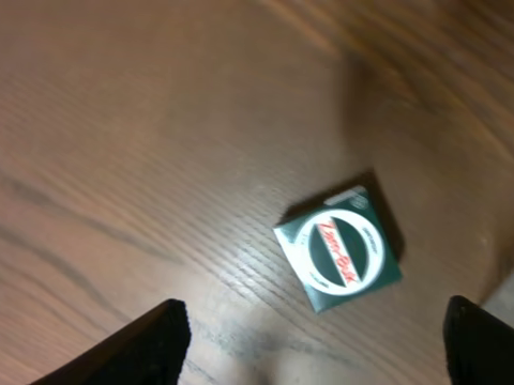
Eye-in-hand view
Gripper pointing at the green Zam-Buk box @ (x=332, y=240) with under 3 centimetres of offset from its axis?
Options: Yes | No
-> No
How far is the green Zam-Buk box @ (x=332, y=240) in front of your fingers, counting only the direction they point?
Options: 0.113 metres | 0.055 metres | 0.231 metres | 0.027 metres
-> 0.113 metres
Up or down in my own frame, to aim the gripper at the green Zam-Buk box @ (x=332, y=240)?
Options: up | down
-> down
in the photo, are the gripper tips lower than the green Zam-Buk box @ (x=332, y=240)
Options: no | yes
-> yes
